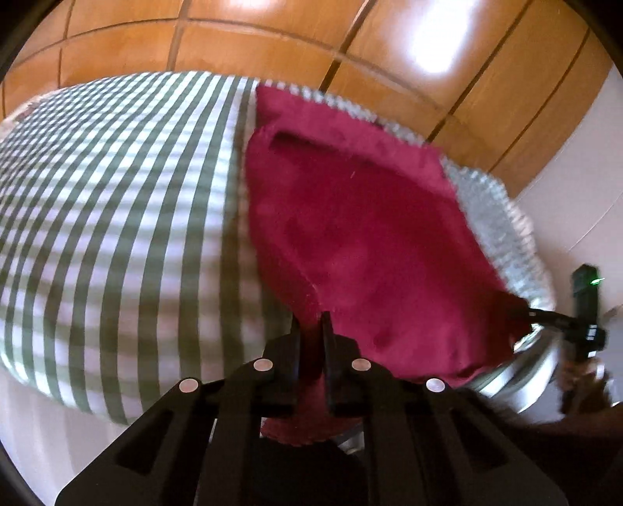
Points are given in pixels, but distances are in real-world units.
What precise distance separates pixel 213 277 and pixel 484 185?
921 millimetres

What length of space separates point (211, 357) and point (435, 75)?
75.3cm

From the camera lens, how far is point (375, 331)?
0.182m

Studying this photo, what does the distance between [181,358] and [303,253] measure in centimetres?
12.1

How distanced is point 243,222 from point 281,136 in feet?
0.493

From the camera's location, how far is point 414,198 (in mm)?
317

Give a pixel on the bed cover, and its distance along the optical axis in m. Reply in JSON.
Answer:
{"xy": [117, 218], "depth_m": 0.140}

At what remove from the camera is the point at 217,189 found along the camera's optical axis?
0.196 meters

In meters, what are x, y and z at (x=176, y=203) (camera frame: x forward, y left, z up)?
(0.171, 0.111, 0.048)

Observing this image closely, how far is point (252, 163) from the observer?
22.4cm

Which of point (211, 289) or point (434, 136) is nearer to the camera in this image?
point (211, 289)

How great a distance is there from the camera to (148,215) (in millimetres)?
155

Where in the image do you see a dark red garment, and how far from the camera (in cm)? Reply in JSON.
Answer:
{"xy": [362, 234], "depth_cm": 23.2}

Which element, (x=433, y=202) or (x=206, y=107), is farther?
(x=433, y=202)

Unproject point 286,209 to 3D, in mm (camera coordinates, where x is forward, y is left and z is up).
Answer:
(208, 22, 46)

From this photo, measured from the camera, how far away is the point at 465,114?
0.544 metres

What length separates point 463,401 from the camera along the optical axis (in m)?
0.051

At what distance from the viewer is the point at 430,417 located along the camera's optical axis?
0.050m

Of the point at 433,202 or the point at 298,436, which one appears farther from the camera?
the point at 433,202
